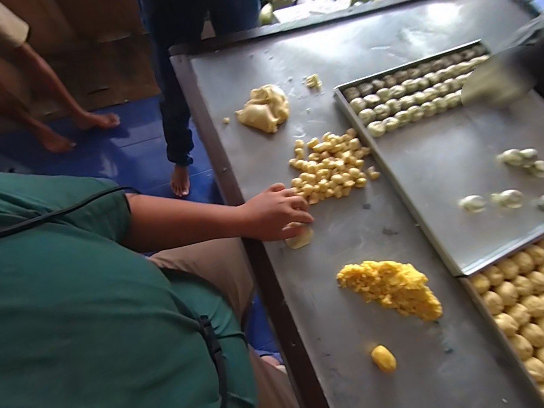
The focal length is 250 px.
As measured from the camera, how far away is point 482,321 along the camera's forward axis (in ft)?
1.536

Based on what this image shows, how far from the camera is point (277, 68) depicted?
2.246 feet

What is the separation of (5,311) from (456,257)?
0.663 metres

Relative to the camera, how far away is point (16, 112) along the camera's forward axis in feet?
4.206

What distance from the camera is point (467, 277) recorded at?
1.581 feet

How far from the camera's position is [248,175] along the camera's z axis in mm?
566

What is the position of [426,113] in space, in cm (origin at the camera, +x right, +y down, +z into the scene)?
(39.0, -23.0, 62.6)

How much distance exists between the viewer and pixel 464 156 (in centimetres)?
60.6

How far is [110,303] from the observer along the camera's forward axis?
203 millimetres

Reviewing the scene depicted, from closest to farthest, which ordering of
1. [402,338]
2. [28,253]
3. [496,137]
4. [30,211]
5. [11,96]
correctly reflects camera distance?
[28,253], [30,211], [402,338], [496,137], [11,96]

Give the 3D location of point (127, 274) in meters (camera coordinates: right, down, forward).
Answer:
(-0.139, 0.068, 0.239)

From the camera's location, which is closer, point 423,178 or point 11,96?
point 423,178

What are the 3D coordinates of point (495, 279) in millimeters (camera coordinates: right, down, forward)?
(434, 147, 481)

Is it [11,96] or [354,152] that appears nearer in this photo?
[354,152]

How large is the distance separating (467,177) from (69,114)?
5.691ft

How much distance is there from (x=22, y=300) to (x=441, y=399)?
0.589 m

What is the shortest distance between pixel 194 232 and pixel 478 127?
739 mm

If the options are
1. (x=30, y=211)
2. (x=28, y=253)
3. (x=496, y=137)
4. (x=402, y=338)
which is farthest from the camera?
(x=496, y=137)

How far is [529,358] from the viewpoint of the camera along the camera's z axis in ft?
1.445

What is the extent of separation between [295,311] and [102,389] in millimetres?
341

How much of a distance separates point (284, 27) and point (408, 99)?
1.339 feet

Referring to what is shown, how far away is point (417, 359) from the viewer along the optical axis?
44.5 cm

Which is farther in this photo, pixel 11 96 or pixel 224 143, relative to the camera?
pixel 11 96
